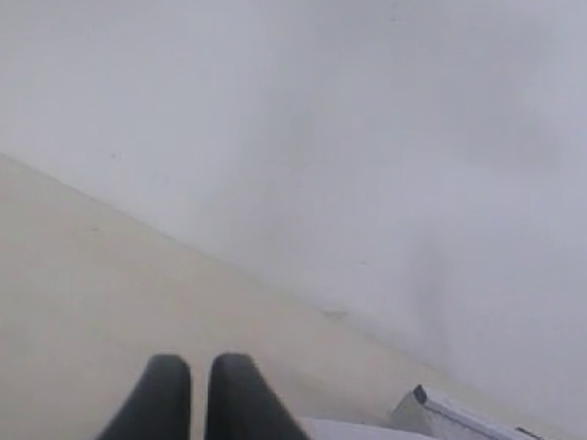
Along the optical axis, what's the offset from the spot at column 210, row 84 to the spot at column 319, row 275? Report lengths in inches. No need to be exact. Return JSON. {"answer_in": 4}
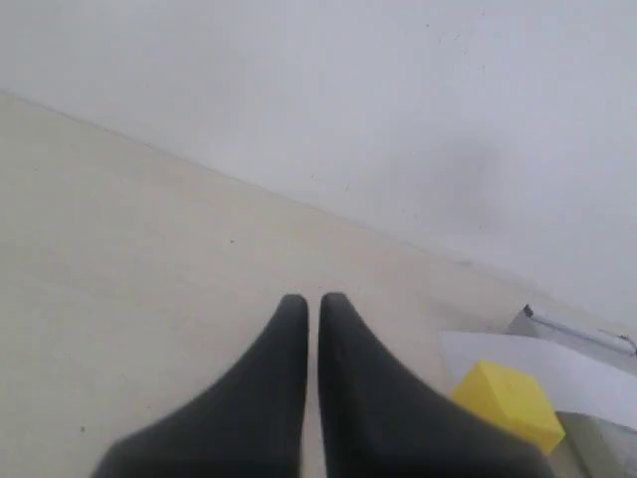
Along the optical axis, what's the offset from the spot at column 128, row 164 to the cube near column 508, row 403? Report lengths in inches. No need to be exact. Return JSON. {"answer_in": -8}
